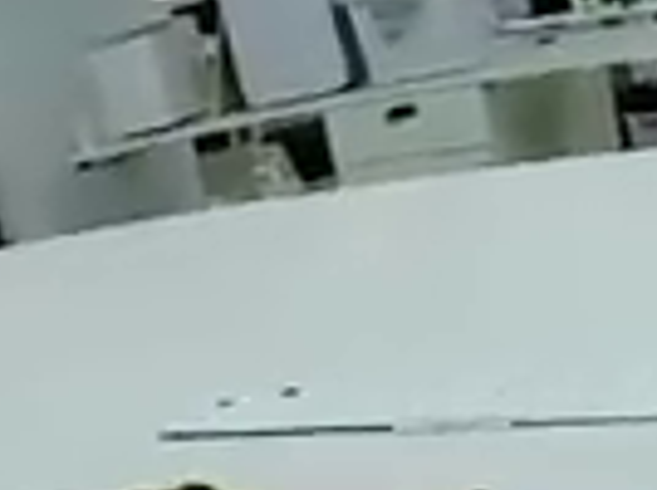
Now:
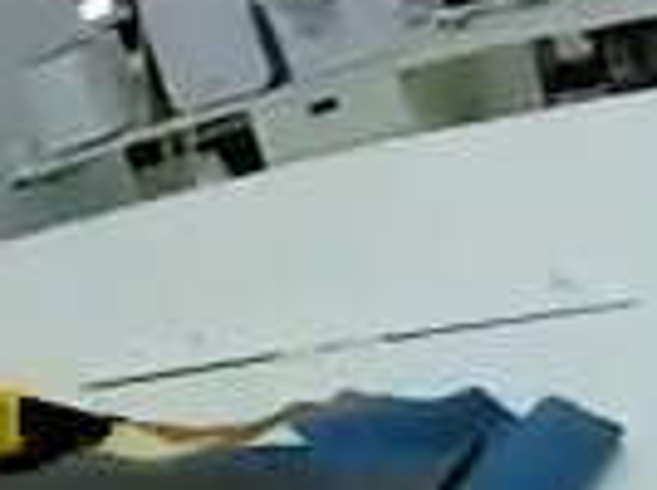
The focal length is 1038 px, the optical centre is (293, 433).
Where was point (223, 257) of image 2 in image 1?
[304, 288]
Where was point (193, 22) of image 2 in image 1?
[273, 17]
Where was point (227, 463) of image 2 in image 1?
out of view
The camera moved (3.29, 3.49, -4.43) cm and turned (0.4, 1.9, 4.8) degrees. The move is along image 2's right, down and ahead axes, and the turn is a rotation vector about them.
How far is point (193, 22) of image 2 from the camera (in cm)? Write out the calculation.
In image 1: (273, 17)
Lens distortion: too large to triangulate
Depth ≈ 236.0 cm
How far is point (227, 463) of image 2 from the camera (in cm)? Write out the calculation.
In image 1: out of view, so can't triangulate
Depth ≈ 35.3 cm
